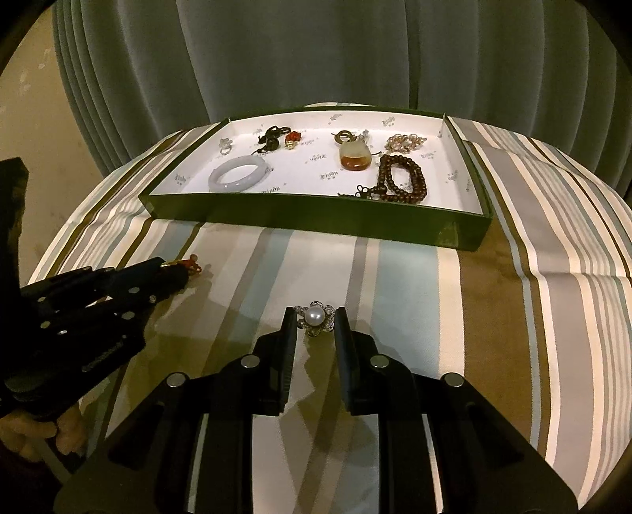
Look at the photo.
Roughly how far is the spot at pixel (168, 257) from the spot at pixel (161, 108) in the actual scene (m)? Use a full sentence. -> Between the spot at pixel (168, 257) and the spot at pixel (161, 108), the distance is 0.834 meters.
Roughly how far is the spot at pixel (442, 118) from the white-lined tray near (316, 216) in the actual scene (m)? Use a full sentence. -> Between the spot at pixel (442, 118) and the white-lined tray near (316, 216), the distance is 0.237 meters.
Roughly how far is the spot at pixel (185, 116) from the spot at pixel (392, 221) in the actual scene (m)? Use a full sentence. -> Between the spot at pixel (185, 116) and the spot at pixel (392, 221), the distance is 0.898 meters.
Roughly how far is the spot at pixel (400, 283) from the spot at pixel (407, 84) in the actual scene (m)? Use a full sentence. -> Between the spot at pixel (400, 283) and the spot at pixel (407, 84), the distance is 0.616 meters.
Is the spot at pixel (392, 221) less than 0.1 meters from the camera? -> no
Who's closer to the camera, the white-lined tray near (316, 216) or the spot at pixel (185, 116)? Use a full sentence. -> Between the white-lined tray near (316, 216) and the spot at pixel (185, 116), the lens is nearest to the white-lined tray near (316, 216).
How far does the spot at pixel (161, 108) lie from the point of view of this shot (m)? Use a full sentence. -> Along the camera's viewing axis, the spot at pixel (161, 108) is 0.646 meters out.
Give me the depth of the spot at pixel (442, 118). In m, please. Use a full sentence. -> From the viewpoint of this photo, the spot at pixel (442, 118) is 0.249 meters away.
